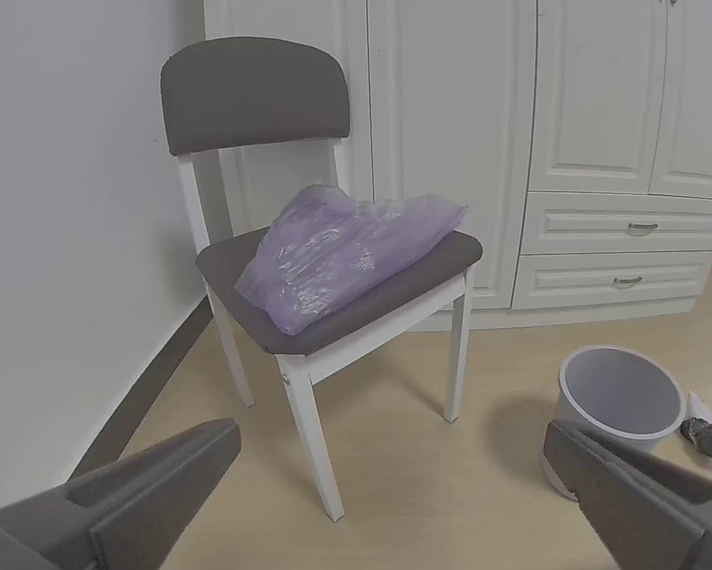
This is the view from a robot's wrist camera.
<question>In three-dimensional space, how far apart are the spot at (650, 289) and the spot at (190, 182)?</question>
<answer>A straight line from the spot at (650, 289) to the spot at (190, 182) would be 133 cm long.</answer>
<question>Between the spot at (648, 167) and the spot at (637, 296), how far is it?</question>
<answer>The 3D distance between the spot at (637, 296) and the spot at (648, 167) comes to 44 cm.</answer>
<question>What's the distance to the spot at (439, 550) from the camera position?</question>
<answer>In camera coordinates, the spot at (439, 550) has a depth of 49 cm.</answer>
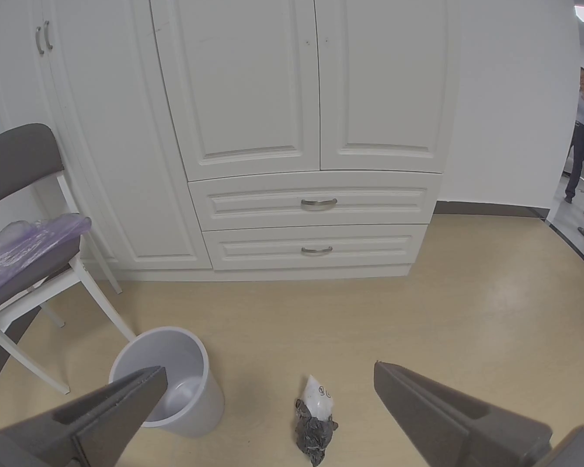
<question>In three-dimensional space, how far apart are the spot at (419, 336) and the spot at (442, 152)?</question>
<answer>A straight line from the spot at (419, 336) to the spot at (442, 152) would be 58 cm long.</answer>
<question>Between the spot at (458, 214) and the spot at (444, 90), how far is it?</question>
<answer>The 3D distance between the spot at (444, 90) and the spot at (458, 214) comes to 113 cm.</answer>
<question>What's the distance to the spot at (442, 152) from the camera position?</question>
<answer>In camera coordinates, the spot at (442, 152) has a depth of 61 cm.</answer>
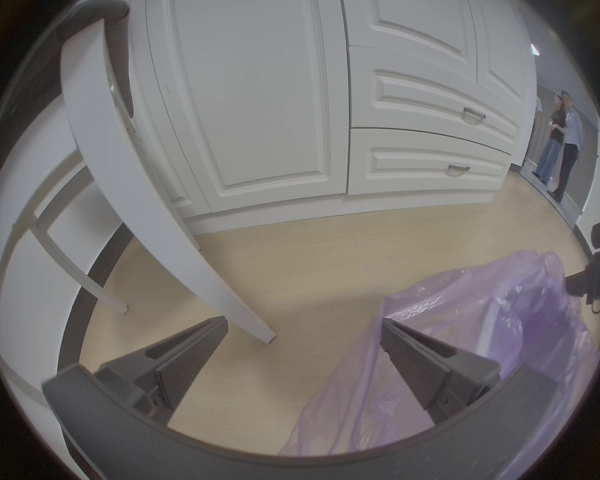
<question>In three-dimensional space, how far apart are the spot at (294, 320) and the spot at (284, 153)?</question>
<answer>A straight line from the spot at (294, 320) to the spot at (284, 153) would be 37 cm long.</answer>
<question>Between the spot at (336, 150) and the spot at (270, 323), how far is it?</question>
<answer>The 3D distance between the spot at (270, 323) and the spot at (336, 150) comes to 41 cm.</answer>
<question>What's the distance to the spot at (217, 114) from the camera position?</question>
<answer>In camera coordinates, the spot at (217, 114) has a depth of 27 cm.</answer>
